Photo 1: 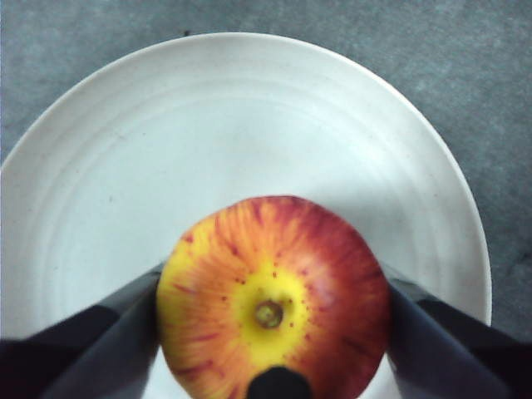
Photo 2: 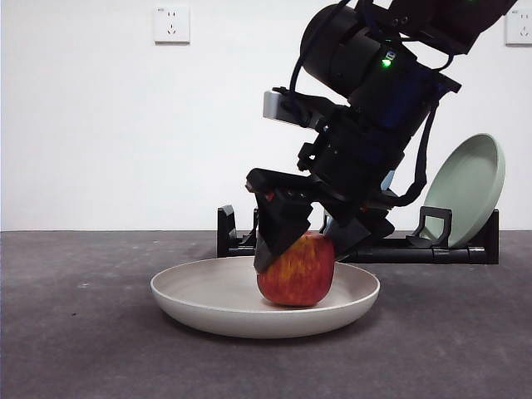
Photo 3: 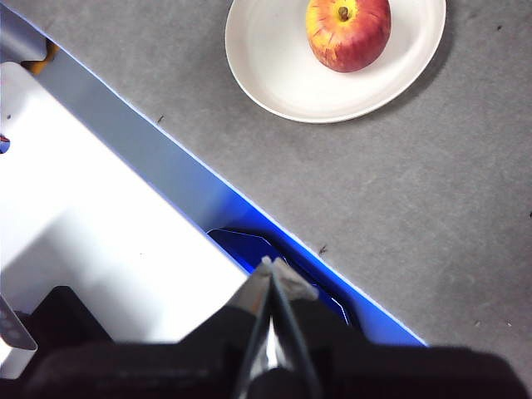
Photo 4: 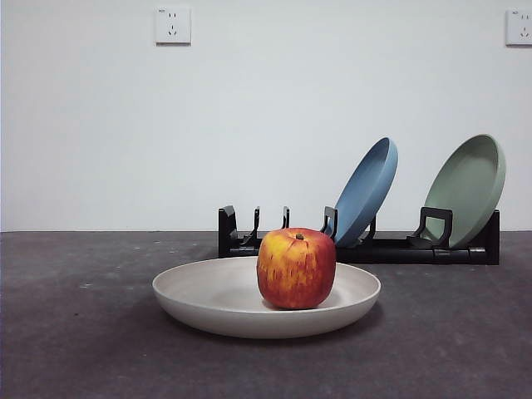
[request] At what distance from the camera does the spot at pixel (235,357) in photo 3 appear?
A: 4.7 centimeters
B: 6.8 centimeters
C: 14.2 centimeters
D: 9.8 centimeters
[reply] B
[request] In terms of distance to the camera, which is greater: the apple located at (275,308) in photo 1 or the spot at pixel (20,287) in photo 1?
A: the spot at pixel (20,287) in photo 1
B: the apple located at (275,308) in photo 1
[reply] A
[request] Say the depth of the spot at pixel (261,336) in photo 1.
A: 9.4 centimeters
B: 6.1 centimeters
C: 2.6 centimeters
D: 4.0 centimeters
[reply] A
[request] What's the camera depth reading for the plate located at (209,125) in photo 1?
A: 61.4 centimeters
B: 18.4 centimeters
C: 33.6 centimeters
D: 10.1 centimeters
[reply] B
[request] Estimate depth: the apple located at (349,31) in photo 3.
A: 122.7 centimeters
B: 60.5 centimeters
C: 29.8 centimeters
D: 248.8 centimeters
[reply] C
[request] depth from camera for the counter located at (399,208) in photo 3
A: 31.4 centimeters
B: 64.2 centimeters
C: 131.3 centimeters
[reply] A
